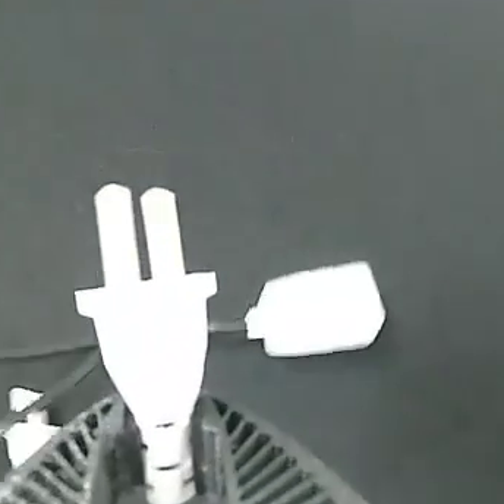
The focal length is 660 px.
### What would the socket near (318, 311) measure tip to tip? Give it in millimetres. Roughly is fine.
60 millimeters

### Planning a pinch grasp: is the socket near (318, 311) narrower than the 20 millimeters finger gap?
no

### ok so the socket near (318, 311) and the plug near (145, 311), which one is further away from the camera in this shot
the socket

